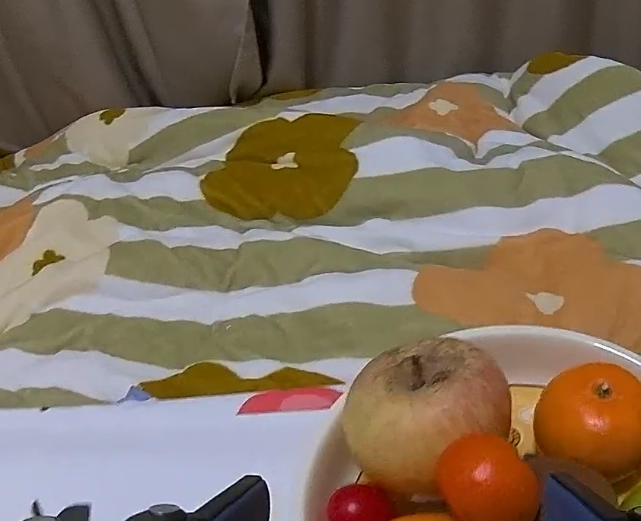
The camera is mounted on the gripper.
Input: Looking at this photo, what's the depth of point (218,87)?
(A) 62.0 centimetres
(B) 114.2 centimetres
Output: B
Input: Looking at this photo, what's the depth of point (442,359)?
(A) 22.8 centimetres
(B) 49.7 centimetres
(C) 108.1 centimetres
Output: A
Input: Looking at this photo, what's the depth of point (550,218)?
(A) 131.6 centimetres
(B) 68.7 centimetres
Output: B
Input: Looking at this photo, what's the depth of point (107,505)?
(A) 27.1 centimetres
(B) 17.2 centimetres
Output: A
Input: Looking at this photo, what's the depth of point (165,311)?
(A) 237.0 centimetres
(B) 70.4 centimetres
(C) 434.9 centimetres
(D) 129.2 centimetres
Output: B
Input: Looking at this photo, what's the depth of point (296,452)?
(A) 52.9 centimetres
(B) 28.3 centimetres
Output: B
